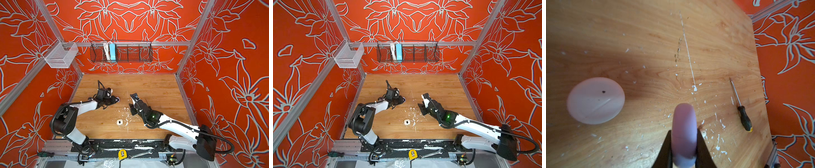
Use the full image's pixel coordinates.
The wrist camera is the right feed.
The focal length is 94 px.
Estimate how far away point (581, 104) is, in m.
0.10
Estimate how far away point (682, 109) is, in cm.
7.9
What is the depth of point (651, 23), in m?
0.18
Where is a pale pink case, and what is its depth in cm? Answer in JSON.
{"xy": [595, 100], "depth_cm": 10.2}
